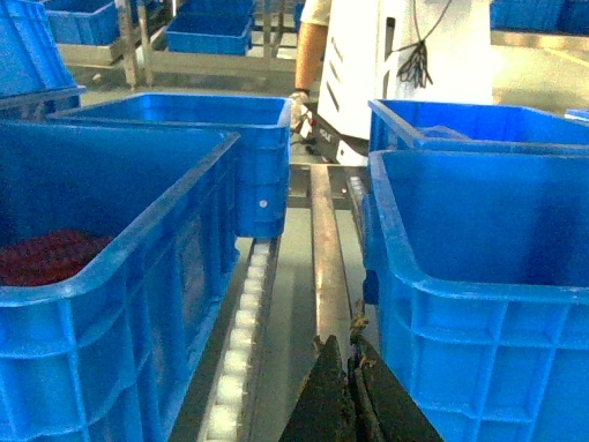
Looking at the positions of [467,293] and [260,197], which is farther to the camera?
[260,197]

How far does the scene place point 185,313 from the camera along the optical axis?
0.387 metres

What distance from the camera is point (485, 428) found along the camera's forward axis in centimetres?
24.2

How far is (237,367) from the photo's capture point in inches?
16.76

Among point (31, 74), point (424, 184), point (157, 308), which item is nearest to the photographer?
point (157, 308)

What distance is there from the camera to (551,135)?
0.883 m

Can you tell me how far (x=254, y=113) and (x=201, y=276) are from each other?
2.251 ft

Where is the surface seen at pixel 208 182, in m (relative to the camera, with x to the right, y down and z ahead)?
(-0.083, -0.037, 0.458)

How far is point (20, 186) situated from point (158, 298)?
459mm

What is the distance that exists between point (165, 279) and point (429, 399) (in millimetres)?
193

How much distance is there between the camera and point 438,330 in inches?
8.83

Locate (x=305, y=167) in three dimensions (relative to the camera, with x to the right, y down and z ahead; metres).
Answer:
(0.026, -0.122, 1.081)

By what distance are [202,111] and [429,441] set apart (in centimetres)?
106.3

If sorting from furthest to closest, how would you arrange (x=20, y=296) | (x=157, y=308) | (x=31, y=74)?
(x=31, y=74), (x=157, y=308), (x=20, y=296)

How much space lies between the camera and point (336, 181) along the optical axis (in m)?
1.069

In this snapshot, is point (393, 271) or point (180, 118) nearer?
point (393, 271)

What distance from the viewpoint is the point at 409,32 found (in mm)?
1422

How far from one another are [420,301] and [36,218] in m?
0.625

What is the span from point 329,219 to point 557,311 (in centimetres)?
53.7

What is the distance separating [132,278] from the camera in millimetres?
265

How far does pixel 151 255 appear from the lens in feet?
0.975

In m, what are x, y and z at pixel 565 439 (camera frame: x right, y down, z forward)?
(0.148, 0.120, 0.241)

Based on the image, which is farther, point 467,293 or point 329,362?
point 467,293
